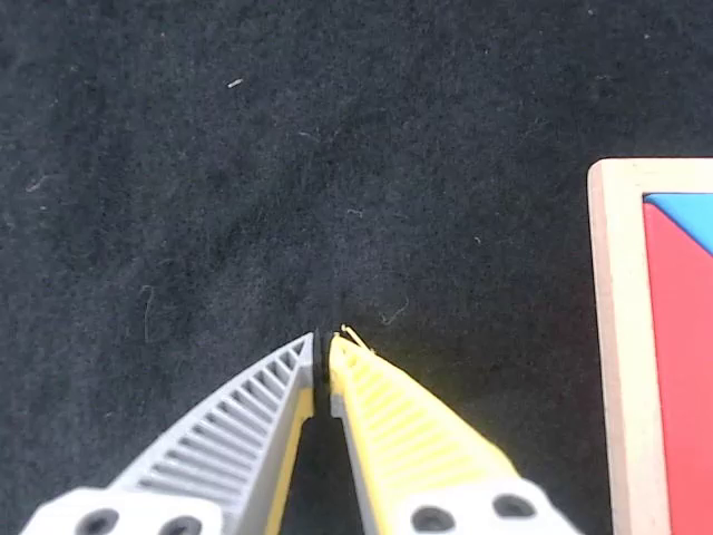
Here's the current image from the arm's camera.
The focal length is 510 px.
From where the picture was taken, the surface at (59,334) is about 13.5 cm away.
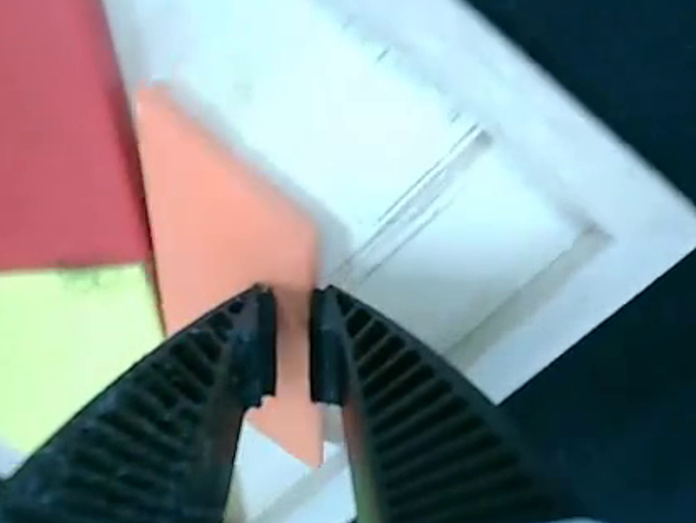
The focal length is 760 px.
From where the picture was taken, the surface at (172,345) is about 11.0 cm away.
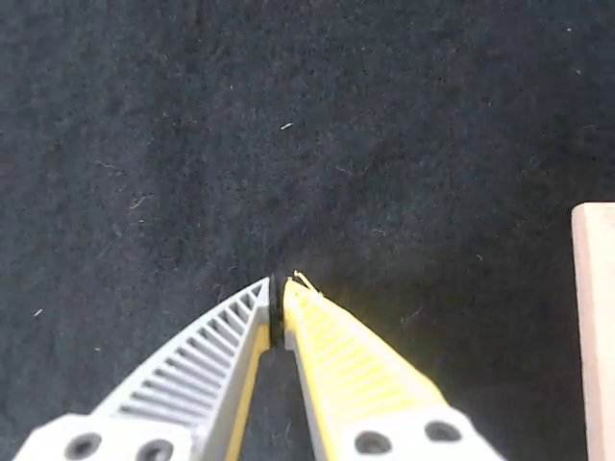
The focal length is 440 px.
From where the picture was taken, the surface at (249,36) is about 16.9 cm away.
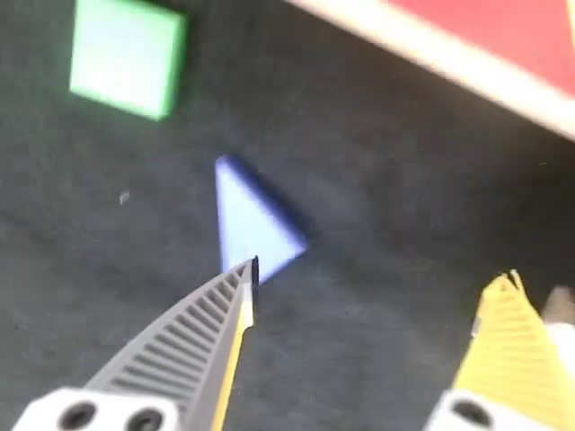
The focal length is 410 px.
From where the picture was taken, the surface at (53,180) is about 18.1 cm away.
